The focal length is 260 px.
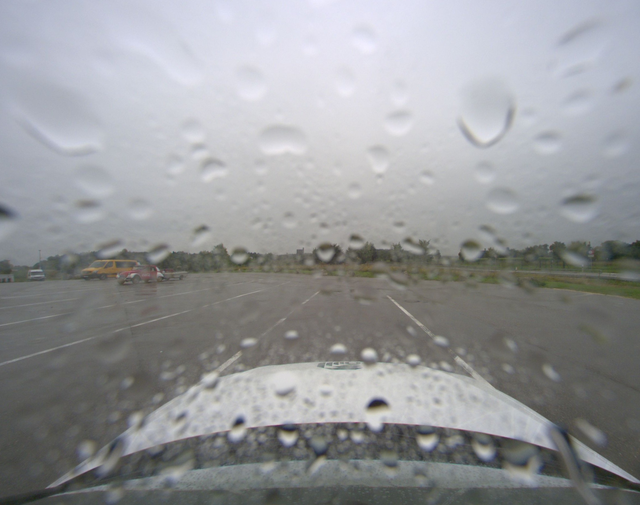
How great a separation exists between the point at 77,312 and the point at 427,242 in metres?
72.6

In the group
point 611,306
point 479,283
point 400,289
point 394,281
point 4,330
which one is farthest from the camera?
point 394,281

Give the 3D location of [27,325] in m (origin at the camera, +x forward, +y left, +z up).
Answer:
(7.32, 7.58, -1.88)

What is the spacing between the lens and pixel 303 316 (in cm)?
756

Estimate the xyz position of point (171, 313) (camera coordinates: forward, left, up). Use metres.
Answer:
(8.54, 4.62, -1.88)

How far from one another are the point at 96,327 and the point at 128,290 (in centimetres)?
1702

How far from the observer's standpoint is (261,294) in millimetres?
13744

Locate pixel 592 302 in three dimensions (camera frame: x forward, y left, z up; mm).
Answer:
(8121, -8979, -1633)

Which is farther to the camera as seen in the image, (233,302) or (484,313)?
(233,302)

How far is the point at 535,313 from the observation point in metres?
7.00

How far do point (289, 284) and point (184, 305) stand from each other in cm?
1017

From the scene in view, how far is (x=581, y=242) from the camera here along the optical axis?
2952 inches

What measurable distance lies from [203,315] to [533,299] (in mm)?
11360

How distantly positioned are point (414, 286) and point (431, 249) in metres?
58.9

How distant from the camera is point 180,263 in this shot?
77.8m

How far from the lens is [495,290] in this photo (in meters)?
12.2

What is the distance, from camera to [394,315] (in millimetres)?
7418

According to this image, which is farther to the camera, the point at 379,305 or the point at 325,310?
the point at 379,305

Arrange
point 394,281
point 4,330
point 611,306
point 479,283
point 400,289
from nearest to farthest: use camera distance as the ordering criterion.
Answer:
1. point 4,330
2. point 611,306
3. point 400,289
4. point 479,283
5. point 394,281

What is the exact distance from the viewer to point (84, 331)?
642cm

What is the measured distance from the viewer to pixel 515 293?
11195 mm

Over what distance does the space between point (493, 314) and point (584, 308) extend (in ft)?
9.90

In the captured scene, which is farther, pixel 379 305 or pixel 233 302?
pixel 233 302
